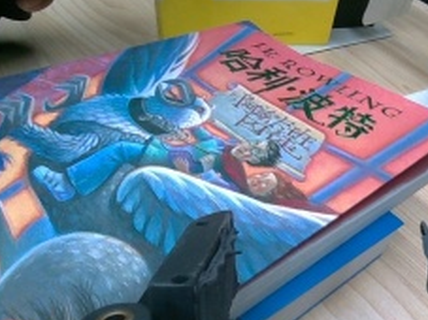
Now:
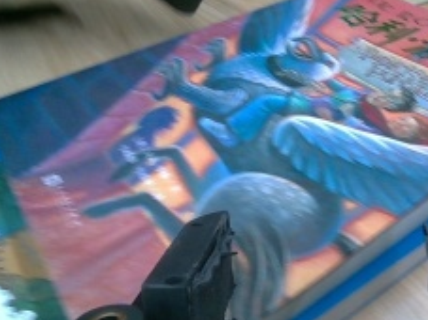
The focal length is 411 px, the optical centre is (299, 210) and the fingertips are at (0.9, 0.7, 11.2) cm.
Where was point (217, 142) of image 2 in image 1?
[49, 195]
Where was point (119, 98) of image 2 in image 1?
out of view
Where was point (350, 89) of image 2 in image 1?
[215, 138]
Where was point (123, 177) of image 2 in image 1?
out of view
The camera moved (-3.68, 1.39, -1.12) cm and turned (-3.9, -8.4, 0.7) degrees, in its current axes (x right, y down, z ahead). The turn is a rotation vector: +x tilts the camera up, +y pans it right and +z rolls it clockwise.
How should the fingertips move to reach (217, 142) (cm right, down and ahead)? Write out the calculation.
In image 1: (49, 195)
Lens distortion: small
With the camera's turn undone = (49, 195) rotated by (3.9, 8.4, -0.7) degrees = (124, 171)
Parallax in x = 124 - 217 = -93 px
Pixels from centre = 124 - 299 = -175 px
Depth = (focal length * move right - pixels from centre * move ahead) / parallax = (411 * (-3.68) - (-175) * (-1.12)) / (-93) = (-1512.48 - 196) / (-93) = -1708.48 / (-93) = 18.4 cm
Right of the camera = (x - centre x) * depth / focal length = (217 - 299) * 18.4 / 411 = -3.7 cm
Down from the camera = (y - centre y) * depth / focal length = (142 - 210) * 18.4 / 411 = -3.0 cm
Offset = (right, down, depth) - fingertips = (-3.7, -3.0, 18.4) - (0.9, 0.7, 11.2) = (-4.6, -3.7, 7.2) cm
Between the fingers? no
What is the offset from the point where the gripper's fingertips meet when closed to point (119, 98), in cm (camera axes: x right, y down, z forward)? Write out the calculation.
In image 1: out of view, so can't triangulate
Depth by eye ~ 19.4 cm
Right of the camera = (x - centre x) * depth / focal length = (119 - 299) * 19.4 / 411 = -8.5 cm
Down from the camera = (y - centre y) * depth / focal length = (98 - 210) * 19.4 / 411 = -5.3 cm
Offset = (right, down, depth) - fingertips = (-8.5, -5.3, 19.4) - (0.9, 0.7, 11.2) = (-9.4, -6.0, 8.2) cm
Between the fingers? no
